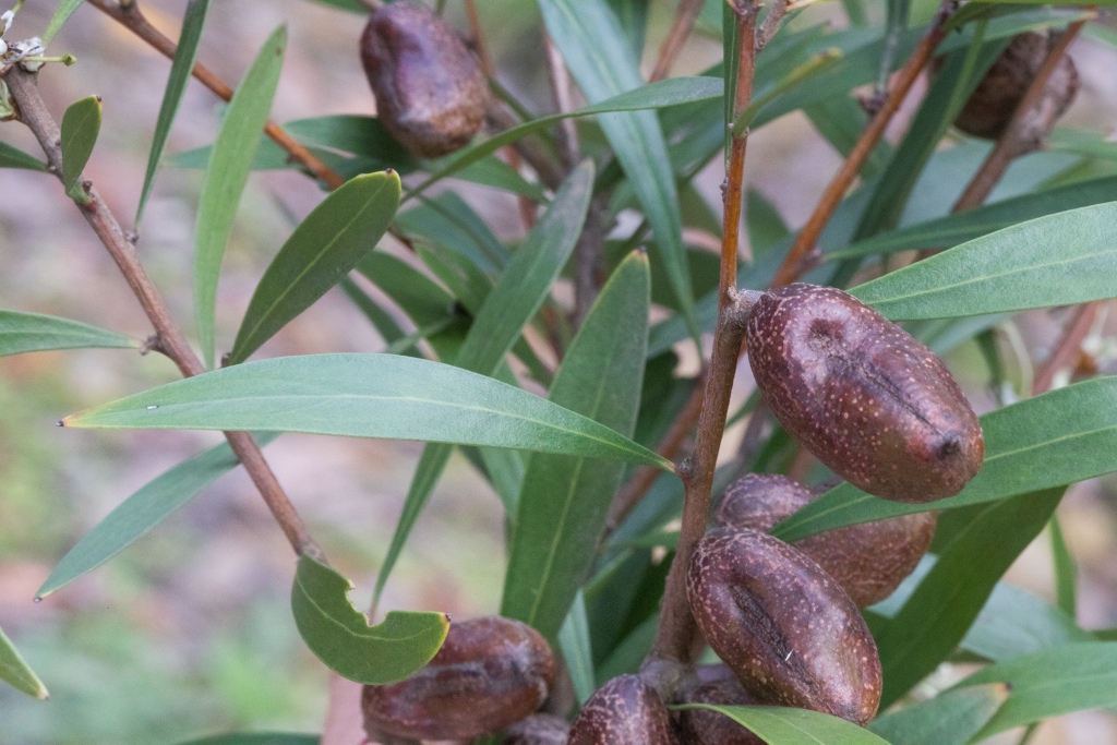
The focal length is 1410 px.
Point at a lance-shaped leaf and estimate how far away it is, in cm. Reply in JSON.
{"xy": [367, 408], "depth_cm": 14.1}
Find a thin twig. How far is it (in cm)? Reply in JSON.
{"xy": [154, 304], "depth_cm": 17.4}
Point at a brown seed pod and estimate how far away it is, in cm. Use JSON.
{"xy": [864, 394], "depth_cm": 13.5}
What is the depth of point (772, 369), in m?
0.138
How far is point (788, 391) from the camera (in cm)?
13.8
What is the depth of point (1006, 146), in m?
0.228
